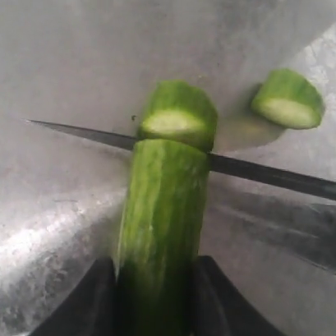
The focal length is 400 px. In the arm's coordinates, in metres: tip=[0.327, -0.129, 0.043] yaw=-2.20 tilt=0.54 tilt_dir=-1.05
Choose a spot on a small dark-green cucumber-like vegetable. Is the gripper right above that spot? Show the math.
Small dark-green cucumber-like vegetable: at (162, 247)
Where the gripper would land: (153, 286)
Error right in the picture ≈ -0.002 m
Error up in the picture ≈ 0.011 m
Picture right, in the arm's axes = (cos(yaw), sin(yaw)) = (cos(-2.20), sin(-2.20)) = (-0.589, -0.808)
Picture up, in the arm's axes = (-sin(yaw), cos(yaw)) = (0.808, -0.589)
Move = error right × picture right + error up × picture up = -0.002 × (-0.589, -0.808) + 0.011 × (0.808, -0.589) = (0.010, -0.005) m
Goal = tip + move = (0.327, -0.129) + (0.010, -0.005) = (0.337, -0.134) m
Length of the move = √(0.010² + (-0.005)²) = 0.011 m
Lined up (within 0.02 m)? 0.011 < 0.02, so yes
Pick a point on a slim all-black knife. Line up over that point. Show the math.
Slim all-black knife: at (264, 174)
Where the gripper would land: (153, 286)
Error right in the picture ≈ 0.047 m
Error up in the picture ≈ 0.037 m
Picture right, in the arm's axes = (cos(yaw), sin(yaw)) = (cos(-2.20), sin(-2.20)) = (-0.589, -0.808)
Picture up, in the arm's axes = (-sin(yaw), cos(yaw)) = (0.808, -0.589)
Move = error right × picture right + error up × picture up = 0.047 × (-0.589, -0.808) + 0.037 × (0.808, -0.589) = (0.002, -0.060) m
Goal = tip + move = (0.327, -0.129) + (0.002, -0.060) = (0.329, -0.189) m
Length of the move = √(0.002² + (-0.060)²) = 0.060 m
Lined up before the move (within 0.02 m)? 0.060 ≥ 0.02, so no
